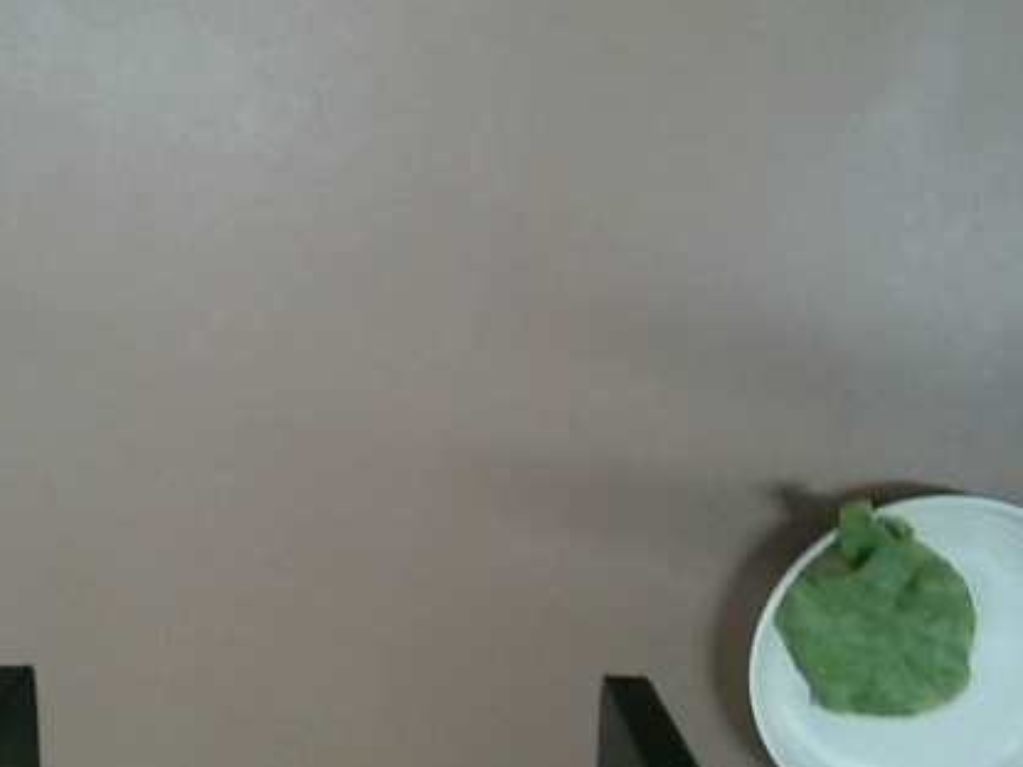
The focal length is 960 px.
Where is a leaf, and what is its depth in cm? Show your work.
Pixel: (873, 622)
Edges: (802, 573), (967, 682)
Apparent size = √((967 - 802)² + (682 - 573)²) = 198 px
Real size ≈ 11.1 cm
Distance = focal length · real size / apparent size = 960 · 11.1 / 198 = 53.8 cm
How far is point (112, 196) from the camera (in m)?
0.53
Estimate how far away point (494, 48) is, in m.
0.50
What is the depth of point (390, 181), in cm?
51.8
